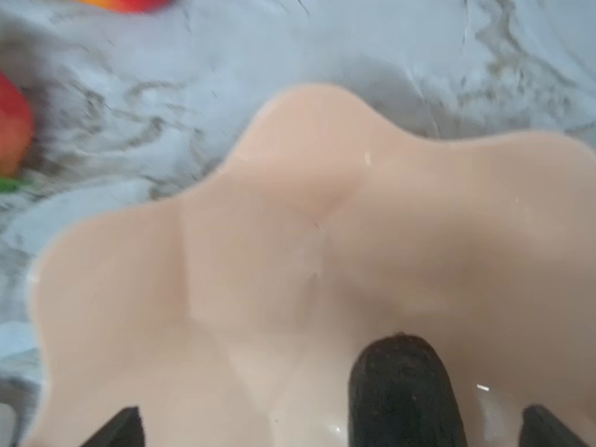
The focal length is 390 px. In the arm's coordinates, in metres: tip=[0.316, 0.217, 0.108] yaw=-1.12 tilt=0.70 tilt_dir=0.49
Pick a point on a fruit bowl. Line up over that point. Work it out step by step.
Fruit bowl: at (210, 302)
Where the gripper would land: (334, 368)
Gap right in the picture ≈ -0.050 m
Gap up in the picture ≈ 0.027 m
Picture right, in the arm's axes = (cos(yaw), sin(yaw)) = (cos(-1.12), sin(-1.12)) = (0.436, -0.900)
Picture up, in the arm's axes = (-sin(yaw), cos(yaw)) = (0.900, 0.436)
Move = gap right × picture right + gap up × picture up = -0.050 × (0.436, -0.900) + 0.027 × (0.900, 0.436) = (0.002, 0.057) m
Target = tip + move = (0.316, 0.217) + (0.002, 0.057) = (0.318, 0.274) m
Distance to move = √(0.002² + 0.057²) = 0.057 m
Lined up already (within 0.02 m)? 0.057 ≥ 0.02, so no
